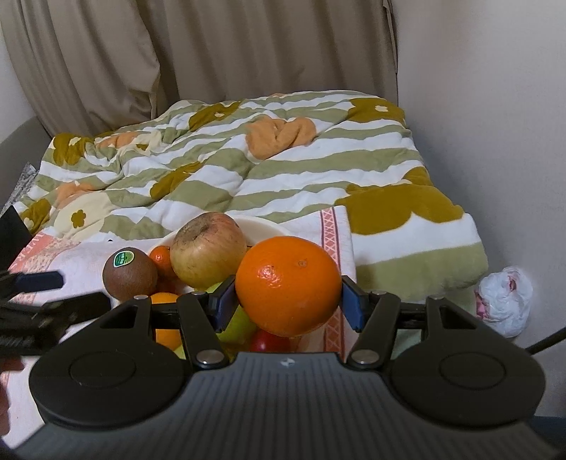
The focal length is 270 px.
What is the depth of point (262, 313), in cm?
11.3
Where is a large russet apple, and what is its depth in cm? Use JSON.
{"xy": [209, 248], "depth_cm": 20.6}
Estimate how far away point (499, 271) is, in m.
0.497
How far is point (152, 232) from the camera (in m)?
0.546
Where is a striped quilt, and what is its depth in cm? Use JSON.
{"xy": [278, 157], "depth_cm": 74.7}
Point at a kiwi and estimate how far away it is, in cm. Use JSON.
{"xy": [128, 274], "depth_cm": 19.3}
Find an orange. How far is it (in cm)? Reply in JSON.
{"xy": [287, 280], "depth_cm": 11.3}
